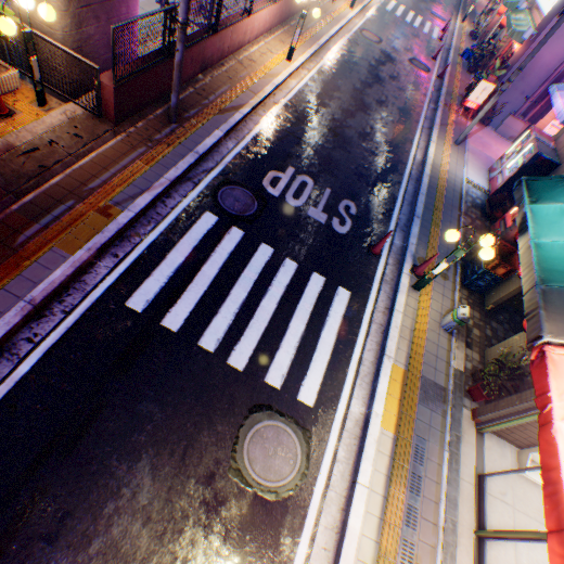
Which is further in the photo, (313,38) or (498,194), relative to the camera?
(313,38)

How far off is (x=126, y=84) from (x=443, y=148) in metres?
12.3

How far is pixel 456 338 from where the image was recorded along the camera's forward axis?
8.73m

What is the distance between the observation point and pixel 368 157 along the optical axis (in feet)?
41.7

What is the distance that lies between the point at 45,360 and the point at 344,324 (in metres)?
5.86

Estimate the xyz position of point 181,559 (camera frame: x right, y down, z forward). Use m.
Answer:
(-1.40, 3.88, 4.67)

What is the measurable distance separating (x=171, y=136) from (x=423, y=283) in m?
7.61

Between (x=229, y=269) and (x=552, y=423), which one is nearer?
(x=552, y=423)

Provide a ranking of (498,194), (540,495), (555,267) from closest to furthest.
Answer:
1. (555,267)
2. (540,495)
3. (498,194)

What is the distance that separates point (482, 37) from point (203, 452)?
3434 cm

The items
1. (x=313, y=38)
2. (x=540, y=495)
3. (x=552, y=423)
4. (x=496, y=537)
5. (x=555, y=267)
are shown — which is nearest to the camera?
(x=552, y=423)

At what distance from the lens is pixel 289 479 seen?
5739 millimetres

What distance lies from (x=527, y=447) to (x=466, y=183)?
32.8 ft

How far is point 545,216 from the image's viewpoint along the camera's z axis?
7.63m

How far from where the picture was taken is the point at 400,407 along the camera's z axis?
23.2 feet

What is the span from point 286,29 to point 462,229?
12.0 m

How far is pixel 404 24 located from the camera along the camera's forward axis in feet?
79.9

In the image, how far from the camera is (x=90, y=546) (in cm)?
442

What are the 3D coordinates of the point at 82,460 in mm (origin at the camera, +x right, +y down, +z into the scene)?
(-2909, 2614, 4906)

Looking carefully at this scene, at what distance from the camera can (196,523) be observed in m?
4.96

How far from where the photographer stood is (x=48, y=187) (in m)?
7.07

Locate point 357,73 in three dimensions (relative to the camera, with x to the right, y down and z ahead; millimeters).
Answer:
(3509, -9720, 16717)

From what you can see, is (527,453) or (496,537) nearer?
(496,537)
